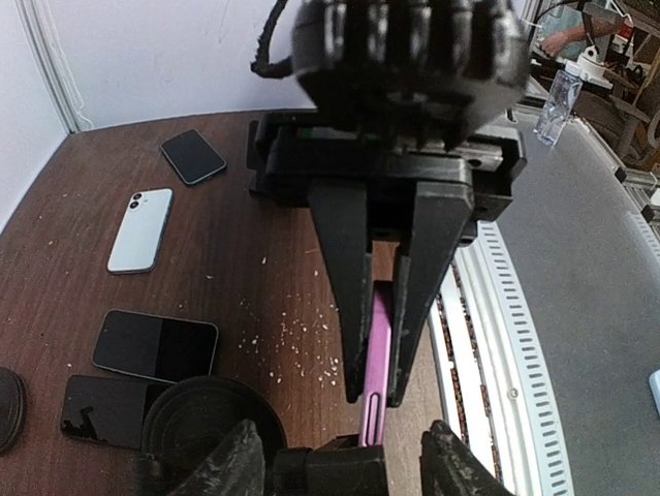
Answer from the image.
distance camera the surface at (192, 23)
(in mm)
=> 543
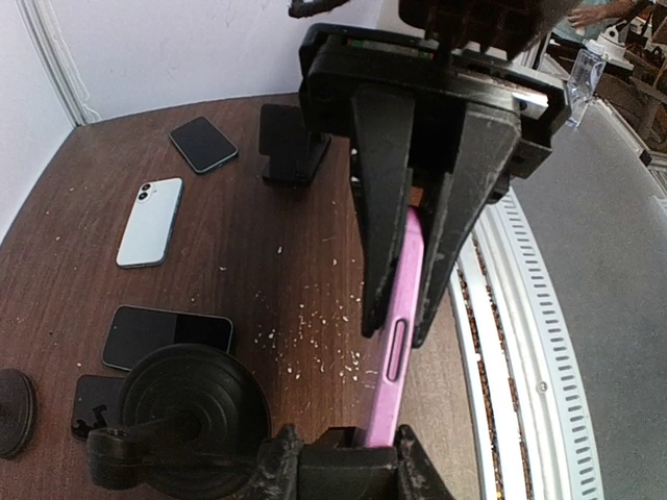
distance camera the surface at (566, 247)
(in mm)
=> 393
